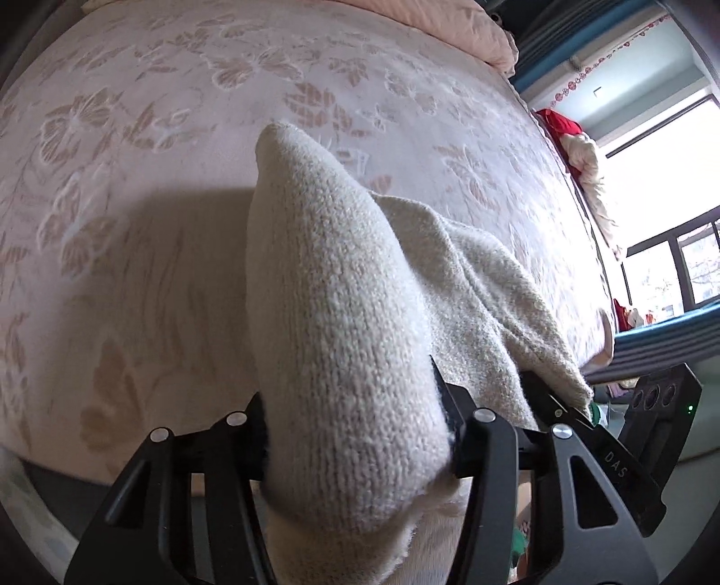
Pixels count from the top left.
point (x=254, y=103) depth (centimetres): 25.8
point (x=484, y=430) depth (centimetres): 6.8
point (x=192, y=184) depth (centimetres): 20.4
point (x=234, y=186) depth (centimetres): 22.3
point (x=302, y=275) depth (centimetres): 9.4
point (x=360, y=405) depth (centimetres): 7.1
